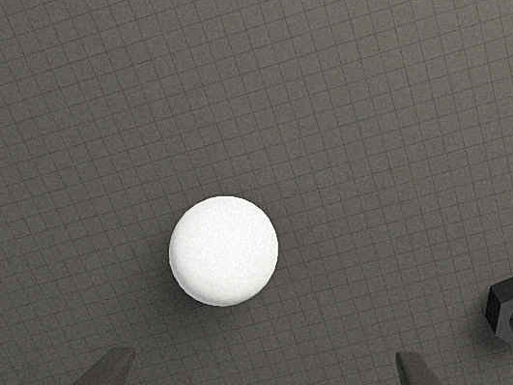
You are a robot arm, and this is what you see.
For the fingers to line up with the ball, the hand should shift 3.0 cm left.
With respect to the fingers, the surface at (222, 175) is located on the left.
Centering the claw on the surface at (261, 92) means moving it 1.4 cm left and 5.1 cm up.
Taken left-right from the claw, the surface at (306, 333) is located 1.2 cm right.
